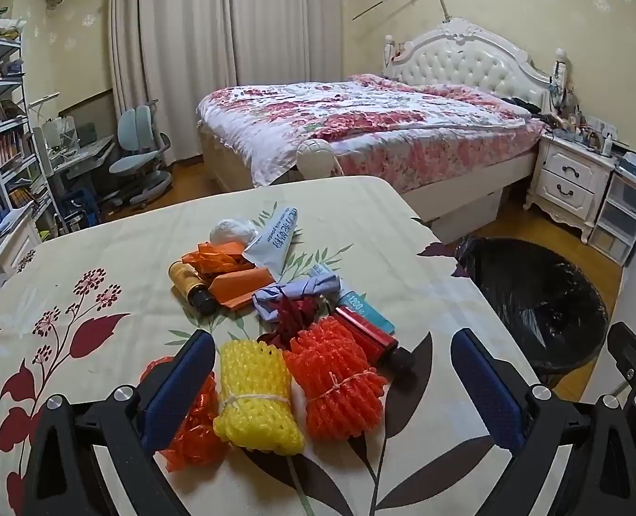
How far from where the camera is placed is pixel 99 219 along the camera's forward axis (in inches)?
61.81

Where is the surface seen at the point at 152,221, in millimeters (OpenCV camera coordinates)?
(-264, -56, 402)

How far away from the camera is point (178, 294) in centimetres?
26.8

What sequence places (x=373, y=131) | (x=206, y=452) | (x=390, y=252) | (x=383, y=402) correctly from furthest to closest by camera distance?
(x=373, y=131) > (x=390, y=252) > (x=383, y=402) > (x=206, y=452)

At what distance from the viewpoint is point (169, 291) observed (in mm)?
272

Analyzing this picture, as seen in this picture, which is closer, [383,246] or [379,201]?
[383,246]

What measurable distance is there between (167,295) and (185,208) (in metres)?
0.208

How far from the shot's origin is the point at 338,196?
415mm

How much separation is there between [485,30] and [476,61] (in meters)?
0.309

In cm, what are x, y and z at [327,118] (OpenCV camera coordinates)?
(2.4, -41.8, 79.4)

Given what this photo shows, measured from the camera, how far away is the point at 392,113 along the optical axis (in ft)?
2.947

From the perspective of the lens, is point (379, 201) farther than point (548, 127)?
No

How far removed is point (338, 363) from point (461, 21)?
2782 millimetres

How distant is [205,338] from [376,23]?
11.798 feet

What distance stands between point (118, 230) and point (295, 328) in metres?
0.384

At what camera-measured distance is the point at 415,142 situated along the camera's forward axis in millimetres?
819

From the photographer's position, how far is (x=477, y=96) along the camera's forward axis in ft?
4.838

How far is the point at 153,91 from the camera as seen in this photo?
2.062 meters

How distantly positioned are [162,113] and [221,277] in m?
2.828

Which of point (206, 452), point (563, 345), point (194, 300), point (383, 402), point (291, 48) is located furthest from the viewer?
point (291, 48)

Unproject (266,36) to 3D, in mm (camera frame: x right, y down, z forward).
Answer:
(-567, -2279, 2283)

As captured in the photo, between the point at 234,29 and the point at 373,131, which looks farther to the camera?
the point at 234,29

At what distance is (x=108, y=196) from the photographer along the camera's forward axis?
7.061 feet
